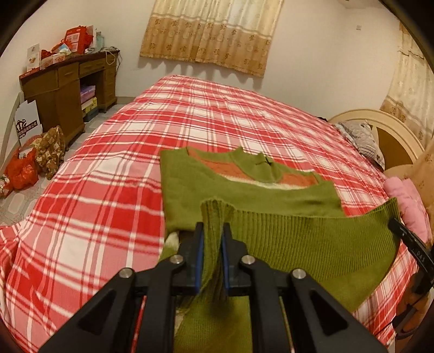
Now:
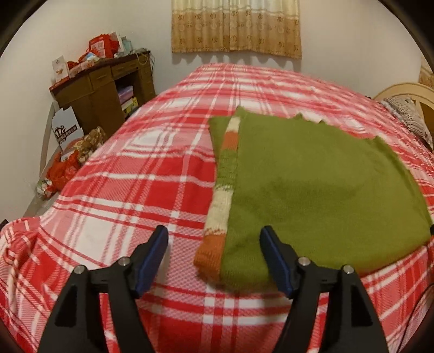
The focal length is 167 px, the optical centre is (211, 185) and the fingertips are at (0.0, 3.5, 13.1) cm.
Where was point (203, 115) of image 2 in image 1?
[156, 145]
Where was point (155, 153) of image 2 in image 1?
[115, 181]
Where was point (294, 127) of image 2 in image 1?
[233, 162]
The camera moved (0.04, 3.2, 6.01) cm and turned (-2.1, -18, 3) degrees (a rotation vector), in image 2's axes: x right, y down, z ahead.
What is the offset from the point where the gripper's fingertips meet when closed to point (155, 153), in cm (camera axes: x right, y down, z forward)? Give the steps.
Same point in image 1: (115, 181)
Lens distortion: too large to triangulate
Depth by eye ≈ 20.1 cm
Right of the camera ≈ -7.1 cm
Down from the camera ≈ -4.0 cm
From the fingertips = (right, down, depth) − fingertips = (-7.1, -4.0, 20.1) − (0.0, 3.5, 13.1) = (-7.1, -7.5, 7.0) cm
Is that point where the fingertips would close? no
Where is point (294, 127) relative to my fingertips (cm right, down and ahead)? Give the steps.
Same point in image 1: (233, 162)
Lens distortion: too large to triangulate
Depth by eye ≈ 23.6 cm
Right of the camera ≈ 13.6 cm
Down from the camera ≈ -9.4 cm
From the fingertips = (right, down, depth) − fingertips = (13.6, -9.4, 23.6) − (0.0, 3.5, 13.1) = (13.6, -12.9, 10.5) cm
Is that point where the fingertips would close? no
